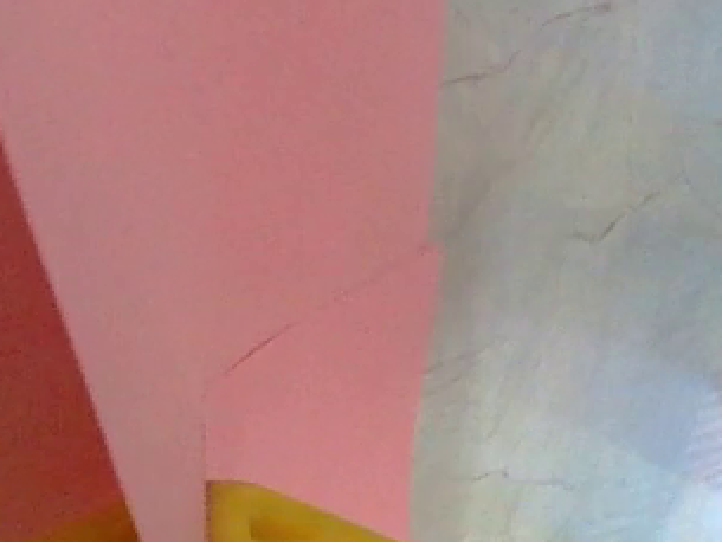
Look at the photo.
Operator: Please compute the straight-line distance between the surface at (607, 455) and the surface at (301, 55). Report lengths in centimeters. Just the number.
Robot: 18.9
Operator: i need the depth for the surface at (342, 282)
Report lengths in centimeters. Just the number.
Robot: 12.6
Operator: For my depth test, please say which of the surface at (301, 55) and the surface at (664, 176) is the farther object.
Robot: surface at (664, 176)
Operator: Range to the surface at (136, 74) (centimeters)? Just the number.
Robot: 8.4
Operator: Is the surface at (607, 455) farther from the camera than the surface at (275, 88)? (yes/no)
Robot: Yes.
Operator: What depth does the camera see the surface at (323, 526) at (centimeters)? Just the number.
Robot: 8.2
